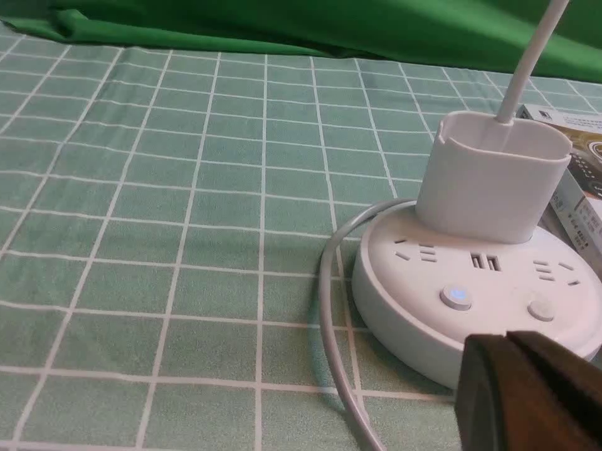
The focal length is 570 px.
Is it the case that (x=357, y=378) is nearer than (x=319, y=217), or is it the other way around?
(x=357, y=378)

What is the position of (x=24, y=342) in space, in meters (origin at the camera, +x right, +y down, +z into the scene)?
(-0.135, 0.057, 0.274)

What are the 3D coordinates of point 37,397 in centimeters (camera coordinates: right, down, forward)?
(-11.8, 7.7, 25.1)

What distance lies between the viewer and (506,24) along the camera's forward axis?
59.8 centimetres

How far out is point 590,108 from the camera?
0.593 metres

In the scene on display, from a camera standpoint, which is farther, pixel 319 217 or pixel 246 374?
pixel 319 217

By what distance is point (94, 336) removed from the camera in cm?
28.3

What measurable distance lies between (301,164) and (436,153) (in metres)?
0.142

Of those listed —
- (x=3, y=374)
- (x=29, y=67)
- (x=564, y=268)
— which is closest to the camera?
(x=3, y=374)

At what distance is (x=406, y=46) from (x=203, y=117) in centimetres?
25.3

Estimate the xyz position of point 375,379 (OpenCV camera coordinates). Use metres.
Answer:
(0.037, 0.076, 0.281)

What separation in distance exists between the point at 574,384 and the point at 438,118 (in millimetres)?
468

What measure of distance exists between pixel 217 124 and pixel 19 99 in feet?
0.543

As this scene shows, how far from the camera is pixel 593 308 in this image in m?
0.294

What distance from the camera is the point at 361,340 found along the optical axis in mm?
300

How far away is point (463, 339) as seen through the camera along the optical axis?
269 millimetres

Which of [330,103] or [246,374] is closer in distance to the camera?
[246,374]

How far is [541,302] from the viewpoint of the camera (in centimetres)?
29.0

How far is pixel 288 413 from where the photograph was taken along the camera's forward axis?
10.19 inches

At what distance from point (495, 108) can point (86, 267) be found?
16.57 inches

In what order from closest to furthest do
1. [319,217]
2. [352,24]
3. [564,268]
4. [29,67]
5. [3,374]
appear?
[3,374]
[564,268]
[319,217]
[29,67]
[352,24]

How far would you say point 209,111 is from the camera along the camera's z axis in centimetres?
49.2

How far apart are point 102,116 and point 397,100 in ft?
0.896
